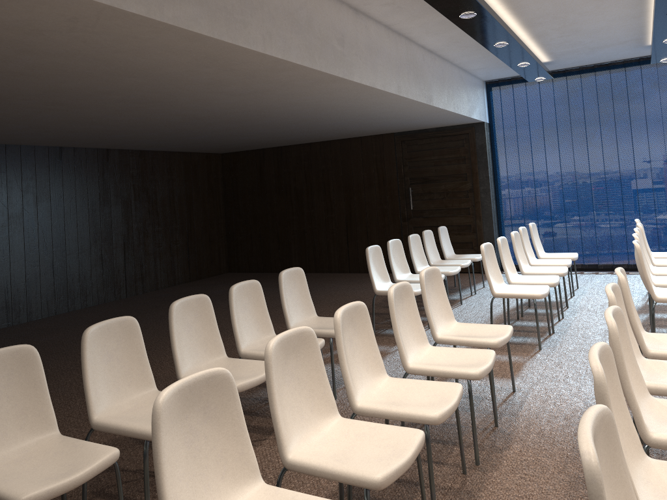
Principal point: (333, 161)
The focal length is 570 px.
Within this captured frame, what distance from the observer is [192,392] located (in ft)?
6.28

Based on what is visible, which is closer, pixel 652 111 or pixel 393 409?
pixel 393 409

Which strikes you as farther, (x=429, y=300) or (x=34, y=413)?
(x=429, y=300)

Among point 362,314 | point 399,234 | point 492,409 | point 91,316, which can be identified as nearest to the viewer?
point 362,314

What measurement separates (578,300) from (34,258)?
725 cm

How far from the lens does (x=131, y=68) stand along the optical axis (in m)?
4.04

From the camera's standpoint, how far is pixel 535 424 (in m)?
3.45

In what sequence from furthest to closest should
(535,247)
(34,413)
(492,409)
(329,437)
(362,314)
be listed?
(535,247), (492,409), (362,314), (34,413), (329,437)

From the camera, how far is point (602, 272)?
8588 millimetres

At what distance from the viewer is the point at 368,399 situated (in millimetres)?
2782

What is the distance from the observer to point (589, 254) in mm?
8713

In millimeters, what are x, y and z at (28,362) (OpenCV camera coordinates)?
(-1384, 912, 2589)

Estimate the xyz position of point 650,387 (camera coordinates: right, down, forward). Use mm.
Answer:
(1490, 1059, 2685)

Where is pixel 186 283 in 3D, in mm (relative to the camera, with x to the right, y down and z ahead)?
(-2719, 2253, 10567)

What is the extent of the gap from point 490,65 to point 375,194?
3.16m

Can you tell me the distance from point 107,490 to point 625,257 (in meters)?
7.80

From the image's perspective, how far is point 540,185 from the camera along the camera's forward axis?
9072mm

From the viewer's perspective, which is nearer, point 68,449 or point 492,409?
point 68,449

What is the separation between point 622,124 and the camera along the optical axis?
8.53m

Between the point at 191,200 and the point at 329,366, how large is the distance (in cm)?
670

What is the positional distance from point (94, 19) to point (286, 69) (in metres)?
1.72

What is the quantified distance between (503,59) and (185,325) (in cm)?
495

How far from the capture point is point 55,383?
16.2 ft
